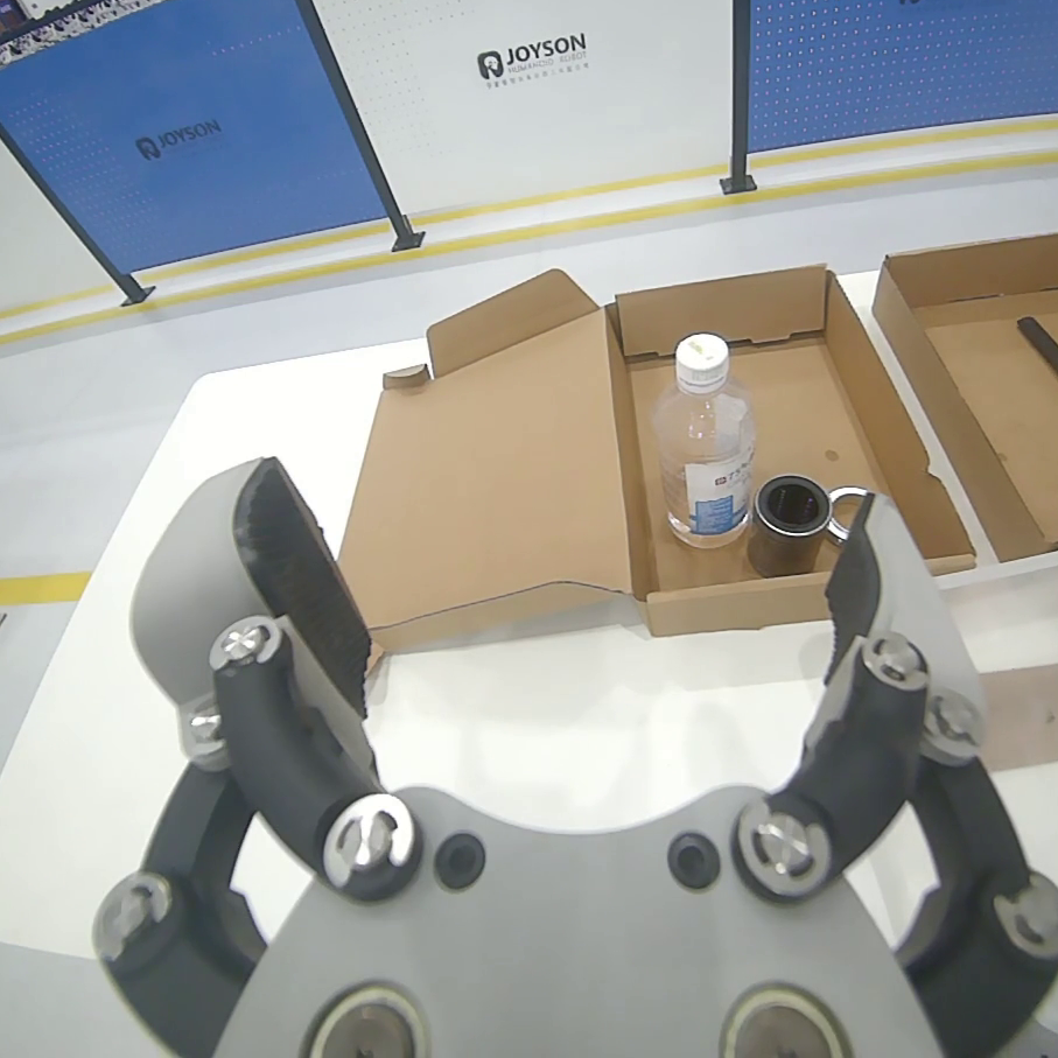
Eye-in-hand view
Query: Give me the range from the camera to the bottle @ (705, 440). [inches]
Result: About 13.6 in.
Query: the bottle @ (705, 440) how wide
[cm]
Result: About 6.1 cm.
